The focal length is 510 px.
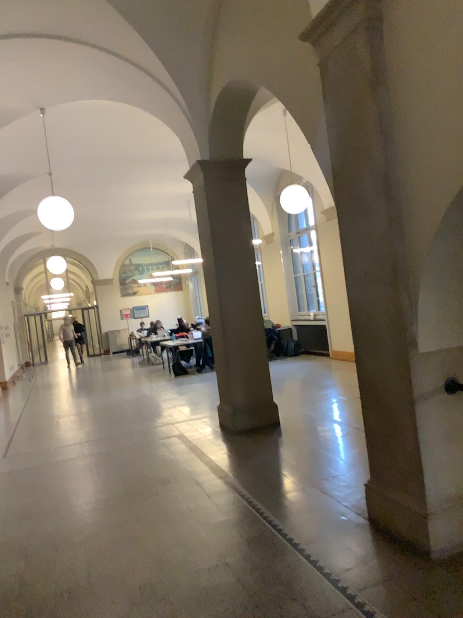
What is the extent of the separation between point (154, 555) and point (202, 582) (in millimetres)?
508

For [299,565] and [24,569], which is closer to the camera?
[299,565]

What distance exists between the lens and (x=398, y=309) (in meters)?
2.96

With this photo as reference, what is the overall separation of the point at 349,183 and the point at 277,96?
4.74 feet

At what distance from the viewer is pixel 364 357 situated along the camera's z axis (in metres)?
3.25

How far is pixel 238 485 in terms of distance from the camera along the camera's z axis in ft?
13.9

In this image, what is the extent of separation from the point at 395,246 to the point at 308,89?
153 cm

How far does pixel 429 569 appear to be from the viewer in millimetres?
2766

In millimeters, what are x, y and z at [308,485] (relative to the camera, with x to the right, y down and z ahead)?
(628, 1467, 4105)

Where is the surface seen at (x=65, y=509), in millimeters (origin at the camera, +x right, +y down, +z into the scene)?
(-1372, 1717, 4246)

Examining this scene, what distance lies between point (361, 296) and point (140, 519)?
2333 millimetres

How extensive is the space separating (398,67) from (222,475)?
3.44m

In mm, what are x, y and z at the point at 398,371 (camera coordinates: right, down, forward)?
(1000, 415, 3055)

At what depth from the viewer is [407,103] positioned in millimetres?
2750

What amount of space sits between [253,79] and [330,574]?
4004 millimetres

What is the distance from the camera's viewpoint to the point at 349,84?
306cm

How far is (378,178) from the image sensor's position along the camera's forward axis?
117 inches

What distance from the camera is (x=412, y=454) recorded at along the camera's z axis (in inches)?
118

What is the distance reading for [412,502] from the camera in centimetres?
296
